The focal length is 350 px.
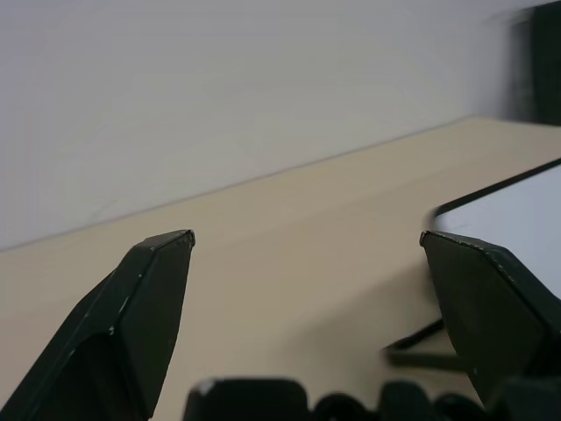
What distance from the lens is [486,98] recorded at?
83.4 centimetres

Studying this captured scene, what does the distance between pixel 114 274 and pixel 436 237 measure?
8.4cm

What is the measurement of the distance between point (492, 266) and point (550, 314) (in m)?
0.014

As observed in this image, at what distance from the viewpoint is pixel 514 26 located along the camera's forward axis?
79.7 centimetres

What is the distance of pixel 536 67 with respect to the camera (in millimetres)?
839

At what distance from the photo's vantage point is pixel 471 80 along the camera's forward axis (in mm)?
806

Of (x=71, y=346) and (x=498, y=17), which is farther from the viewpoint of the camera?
(x=498, y=17)

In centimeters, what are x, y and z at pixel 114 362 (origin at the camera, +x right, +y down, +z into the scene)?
(-3.0, 2.7, 6.2)

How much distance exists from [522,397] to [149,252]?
0.071 m

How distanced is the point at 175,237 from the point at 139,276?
0.022 metres

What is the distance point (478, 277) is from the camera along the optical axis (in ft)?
0.253

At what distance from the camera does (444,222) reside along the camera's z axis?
0.185 metres

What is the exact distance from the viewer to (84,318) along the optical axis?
0.200 feet

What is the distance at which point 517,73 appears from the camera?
2.755 feet

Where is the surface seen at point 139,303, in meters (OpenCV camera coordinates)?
(-0.027, 0.018, 0.066)

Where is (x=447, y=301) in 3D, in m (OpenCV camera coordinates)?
(0.044, 0.024, 0.091)

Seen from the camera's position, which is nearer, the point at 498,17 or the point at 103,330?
the point at 103,330

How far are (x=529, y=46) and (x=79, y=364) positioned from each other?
1.086 metres

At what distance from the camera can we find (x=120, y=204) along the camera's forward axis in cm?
58.4

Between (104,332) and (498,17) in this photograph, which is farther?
(498,17)
